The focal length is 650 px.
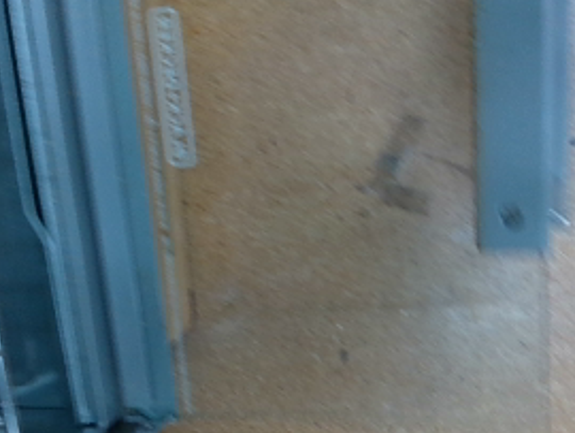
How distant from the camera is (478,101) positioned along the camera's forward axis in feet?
0.770

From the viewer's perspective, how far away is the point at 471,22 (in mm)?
284

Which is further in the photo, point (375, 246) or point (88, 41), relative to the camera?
point (375, 246)

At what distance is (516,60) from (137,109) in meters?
0.146

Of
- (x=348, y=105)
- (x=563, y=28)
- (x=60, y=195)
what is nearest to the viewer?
(x=563, y=28)

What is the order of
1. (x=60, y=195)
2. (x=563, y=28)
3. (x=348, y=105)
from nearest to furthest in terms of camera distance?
(x=563, y=28), (x=60, y=195), (x=348, y=105)

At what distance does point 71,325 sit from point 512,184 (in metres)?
0.183

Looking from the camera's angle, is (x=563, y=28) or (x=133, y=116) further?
(x=133, y=116)

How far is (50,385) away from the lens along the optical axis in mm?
286

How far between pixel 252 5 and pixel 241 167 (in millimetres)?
76

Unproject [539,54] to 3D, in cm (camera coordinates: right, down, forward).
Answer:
(8.8, -5.6, 22.6)

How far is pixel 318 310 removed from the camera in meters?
0.331

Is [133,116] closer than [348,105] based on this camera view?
Yes

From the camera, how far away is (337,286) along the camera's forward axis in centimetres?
32.6

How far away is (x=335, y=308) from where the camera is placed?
1.077ft

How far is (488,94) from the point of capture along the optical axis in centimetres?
23.3

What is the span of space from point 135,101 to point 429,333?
0.176m

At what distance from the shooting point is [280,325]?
338 mm

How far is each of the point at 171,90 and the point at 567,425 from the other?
0.244 metres

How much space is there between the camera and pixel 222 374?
35.3 centimetres

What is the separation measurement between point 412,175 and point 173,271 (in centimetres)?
12.8

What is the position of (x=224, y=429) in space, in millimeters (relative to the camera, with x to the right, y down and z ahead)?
(-35, 118, 360)

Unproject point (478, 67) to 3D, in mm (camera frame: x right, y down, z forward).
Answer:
(68, -53, 233)
